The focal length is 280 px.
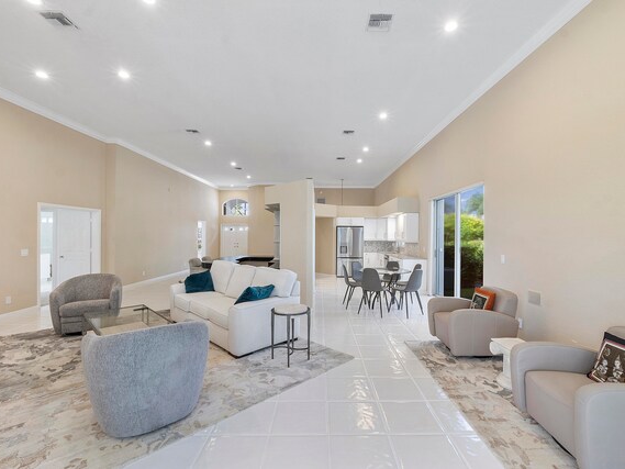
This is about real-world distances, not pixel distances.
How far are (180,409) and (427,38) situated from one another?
433 centimetres

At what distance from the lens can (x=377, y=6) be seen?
2667 mm

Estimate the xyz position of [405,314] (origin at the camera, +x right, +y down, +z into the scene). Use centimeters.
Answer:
(176, 149, 516)

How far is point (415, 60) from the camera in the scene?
11.5 feet

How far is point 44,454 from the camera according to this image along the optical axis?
197 centimetres

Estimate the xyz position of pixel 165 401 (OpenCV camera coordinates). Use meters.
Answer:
(-1.08, 1.24, 2.15)

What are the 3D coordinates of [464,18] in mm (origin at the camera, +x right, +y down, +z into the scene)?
(1547, -2197, 2782)

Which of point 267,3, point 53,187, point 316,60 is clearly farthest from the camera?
point 53,187

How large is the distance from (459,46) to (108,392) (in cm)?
468

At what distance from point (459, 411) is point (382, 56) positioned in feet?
12.7

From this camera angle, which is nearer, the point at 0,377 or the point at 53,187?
the point at 0,377

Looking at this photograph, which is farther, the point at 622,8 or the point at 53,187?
the point at 53,187

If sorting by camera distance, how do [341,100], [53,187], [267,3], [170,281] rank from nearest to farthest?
[267,3]
[341,100]
[53,187]
[170,281]

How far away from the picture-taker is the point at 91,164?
6611mm

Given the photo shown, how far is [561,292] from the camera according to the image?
2.85 meters

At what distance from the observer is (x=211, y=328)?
378cm

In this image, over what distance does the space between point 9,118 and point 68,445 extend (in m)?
5.61

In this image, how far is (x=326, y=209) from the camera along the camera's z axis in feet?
30.0

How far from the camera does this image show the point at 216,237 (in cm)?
1273

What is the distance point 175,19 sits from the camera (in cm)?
296

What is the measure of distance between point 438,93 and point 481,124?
0.82 metres

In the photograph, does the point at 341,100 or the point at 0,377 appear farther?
the point at 341,100

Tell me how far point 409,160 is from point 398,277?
3.75 meters
